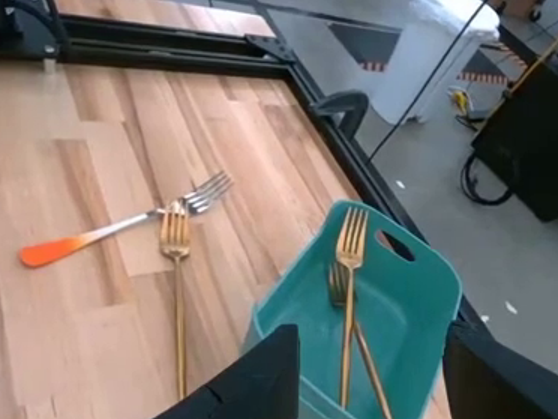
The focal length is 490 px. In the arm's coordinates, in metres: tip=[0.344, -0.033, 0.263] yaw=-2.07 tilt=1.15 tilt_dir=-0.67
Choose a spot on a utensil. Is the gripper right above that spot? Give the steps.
Utensil: at (336, 272)
Spot straight below the gripper: below the picture
Error right in the picture ≈ 0.086 m
Error up in the picture ≈ 0.250 m
Picture right, in the arm's axes = (cos(yaw), sin(yaw)) = (cos(-2.07), sin(-2.07)) = (-0.479, -0.878)
Picture up, in the arm's axes = (-sin(yaw), cos(yaw)) = (0.878, -0.479)
Move = error right × picture right + error up × picture up = 0.086 × (-0.479, -0.878) + 0.250 × (0.878, -0.479) = (0.178, -0.195) m
New position = tip + move = (0.344, -0.033) + (0.178, -0.195) = (0.522, -0.228) m
Length of the move = √(0.178² + (-0.195)²) = 0.264 m
Lined up (within 0.02 m)? 0.264 ≥ 0.02, so no
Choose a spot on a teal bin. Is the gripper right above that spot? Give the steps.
Teal bin: at (410, 290)
Spot straight below the gripper: below the picture
Error right in the picture ≈ 0.166 m
Error up in the picture ≈ 0.252 m
Picture right, in the arm's axes = (cos(yaw), sin(yaw)) = (cos(-2.07), sin(-2.07)) = (-0.479, -0.878)
Picture up, in the arm's axes = (-sin(yaw), cos(yaw)) = (0.878, -0.479)
Move = error right × picture right + error up × picture up = 0.166 × (-0.479, -0.878) + 0.252 × (0.878, -0.479) = (0.142, -0.266) m
New position = tip + move = (0.344, -0.033) + (0.142, -0.266) = (0.486, -0.299) m
Length of the move = √(0.142² + (-0.266)²) = 0.302 m
Lined up (within 0.02 m)? 0.302 ≥ 0.02, so no
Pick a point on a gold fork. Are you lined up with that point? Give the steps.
Gold fork: at (176, 233)
Spot straight below the gripper: below the picture
Error right in the picture ≈ -0.065 m
Error up in the picture ≈ 0.272 m
Picture right, in the arm's axes = (cos(yaw), sin(yaw)) = (cos(-2.07), sin(-2.07)) = (-0.479, -0.878)
Picture up, in the arm's axes = (-sin(yaw), cos(yaw)) = (0.878, -0.479)
Move = error right × picture right + error up × picture up = -0.065 × (-0.479, -0.878) + 0.272 × (0.878, -0.479) = (0.270, -0.073) m
New position = tip + move = (0.344, -0.033) + (0.270, -0.073) = (0.614, -0.106) m
Length of the move = √(0.270² + (-0.073)²) = 0.280 m
Lined up (within 0.02 m)? 0.280 ≥ 0.02, so no
